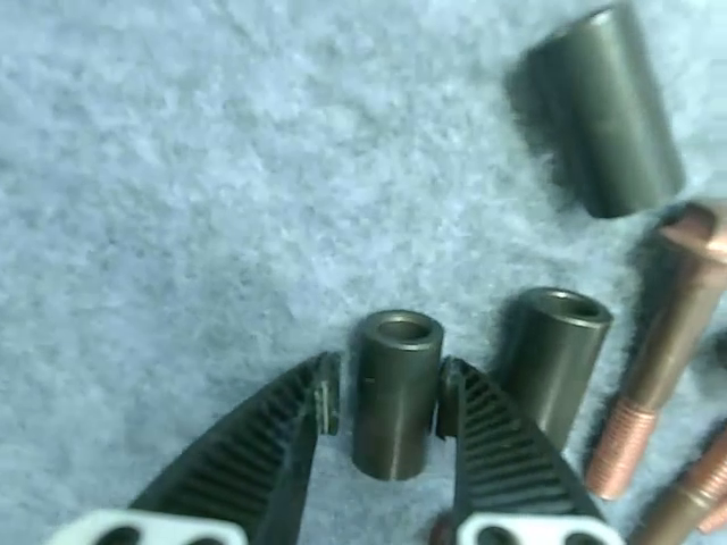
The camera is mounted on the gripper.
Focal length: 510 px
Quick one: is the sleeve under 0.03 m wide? Yes.
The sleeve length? Around 0.038 m.
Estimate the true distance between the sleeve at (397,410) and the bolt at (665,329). Around 0.057 m.
